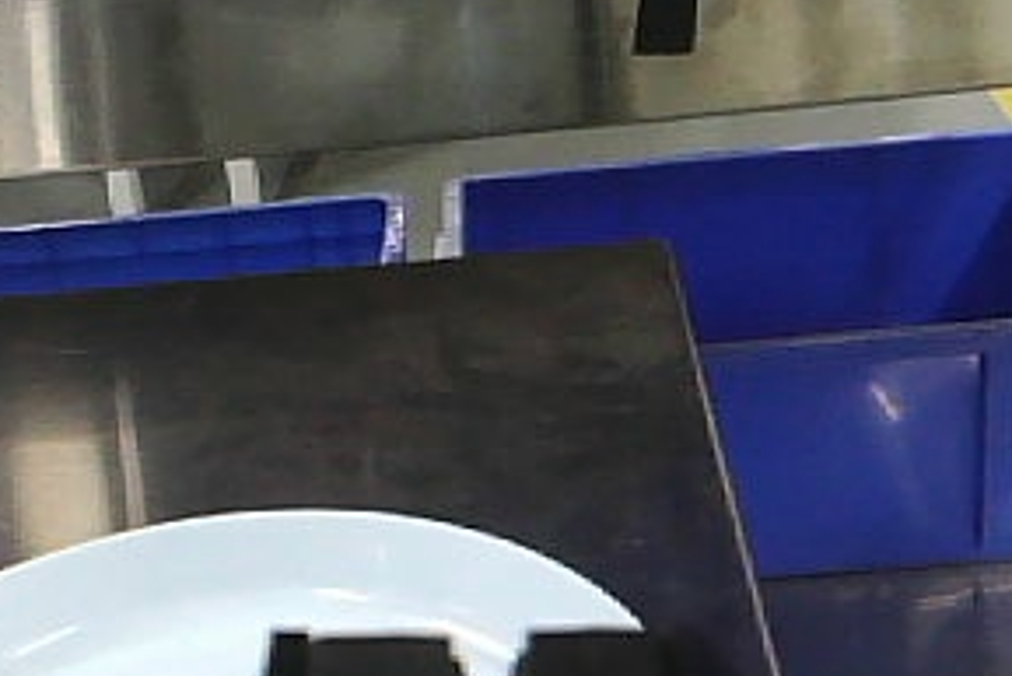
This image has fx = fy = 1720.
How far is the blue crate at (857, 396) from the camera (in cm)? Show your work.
Physical size ≈ 27.2 cm
Edge pixels: (839, 148), (871, 567)
Apparent size = √((871 − 839)² + (567 − 148)²) = 420 px
Depth = focal length × physical size ÷ apparent size = 1720 × 27.2 ÷ 420 = 111.4 cm
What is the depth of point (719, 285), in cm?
116.1
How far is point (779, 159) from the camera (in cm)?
113.3
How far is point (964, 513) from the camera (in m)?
1.075
